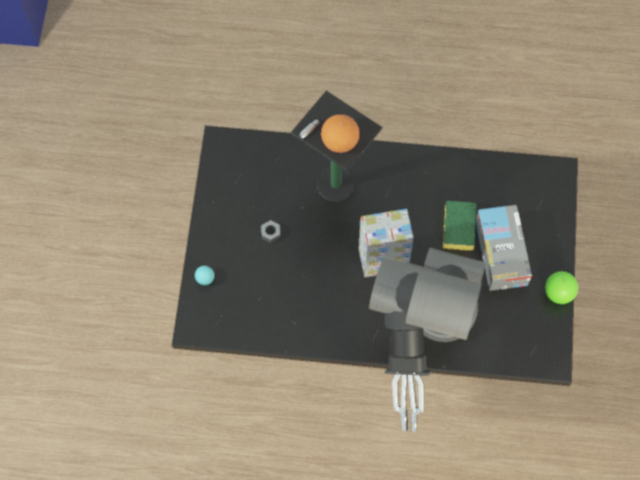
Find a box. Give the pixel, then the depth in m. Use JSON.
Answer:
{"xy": [503, 247], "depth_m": 2.737}

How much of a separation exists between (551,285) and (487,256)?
0.479 ft

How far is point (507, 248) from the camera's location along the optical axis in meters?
2.736

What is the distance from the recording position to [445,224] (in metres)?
2.794

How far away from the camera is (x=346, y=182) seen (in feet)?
9.372

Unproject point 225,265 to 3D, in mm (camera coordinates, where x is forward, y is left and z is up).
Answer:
(2792, 203, -55)

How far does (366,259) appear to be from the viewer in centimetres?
268.5

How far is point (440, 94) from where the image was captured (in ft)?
12.939

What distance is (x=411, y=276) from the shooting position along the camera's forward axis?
2452 mm

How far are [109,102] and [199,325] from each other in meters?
1.394

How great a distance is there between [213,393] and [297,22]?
3.978 ft

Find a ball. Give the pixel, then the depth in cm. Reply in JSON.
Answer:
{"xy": [204, 275], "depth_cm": 274.3}

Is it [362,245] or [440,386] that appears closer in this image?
[362,245]

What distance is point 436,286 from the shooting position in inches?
92.10

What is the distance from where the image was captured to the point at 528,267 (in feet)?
8.922

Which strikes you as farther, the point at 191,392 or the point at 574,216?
the point at 191,392

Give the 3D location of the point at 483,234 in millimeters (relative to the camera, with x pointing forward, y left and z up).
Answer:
(2751, -346, 12)

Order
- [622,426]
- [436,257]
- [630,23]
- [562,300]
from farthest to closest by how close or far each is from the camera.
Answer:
1. [630,23]
2. [622,426]
3. [562,300]
4. [436,257]

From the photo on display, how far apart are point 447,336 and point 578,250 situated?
117.0 centimetres
